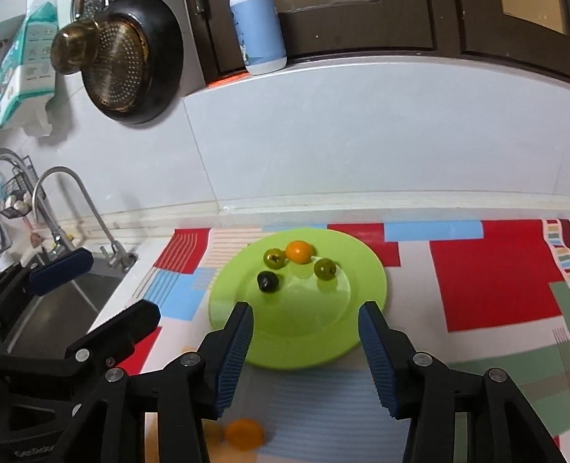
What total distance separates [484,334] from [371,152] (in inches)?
10.64

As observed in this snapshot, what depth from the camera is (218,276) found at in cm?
36.0

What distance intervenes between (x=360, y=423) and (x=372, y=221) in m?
0.279

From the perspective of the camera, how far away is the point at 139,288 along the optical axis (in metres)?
0.382

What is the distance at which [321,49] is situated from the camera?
1.059ft

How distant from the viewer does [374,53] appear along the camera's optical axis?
0.304 m

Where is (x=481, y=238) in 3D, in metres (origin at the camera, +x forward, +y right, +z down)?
(0.316, 0.285, 0.010)

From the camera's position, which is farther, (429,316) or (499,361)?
(429,316)

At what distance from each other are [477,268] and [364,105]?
0.260 metres

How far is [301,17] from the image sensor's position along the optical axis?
0.977ft

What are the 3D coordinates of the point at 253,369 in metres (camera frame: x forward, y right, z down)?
(0.259, -0.036, 0.147)

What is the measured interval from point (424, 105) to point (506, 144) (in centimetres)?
13.8

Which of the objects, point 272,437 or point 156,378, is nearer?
point 156,378

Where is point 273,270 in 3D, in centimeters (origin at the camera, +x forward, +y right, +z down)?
(36.7, -1.6, 5.4)

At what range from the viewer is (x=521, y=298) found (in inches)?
9.01

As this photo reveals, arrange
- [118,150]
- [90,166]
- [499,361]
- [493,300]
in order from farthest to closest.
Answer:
[90,166] > [118,150] > [493,300] > [499,361]

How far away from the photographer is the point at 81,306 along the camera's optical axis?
429mm

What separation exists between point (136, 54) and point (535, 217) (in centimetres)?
64.8

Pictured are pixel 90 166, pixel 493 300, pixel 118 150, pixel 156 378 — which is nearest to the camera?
pixel 156 378

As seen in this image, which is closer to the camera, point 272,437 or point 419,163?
point 272,437

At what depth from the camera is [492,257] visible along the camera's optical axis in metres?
0.289

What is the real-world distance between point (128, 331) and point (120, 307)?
0.357 meters

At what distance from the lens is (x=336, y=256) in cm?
35.5
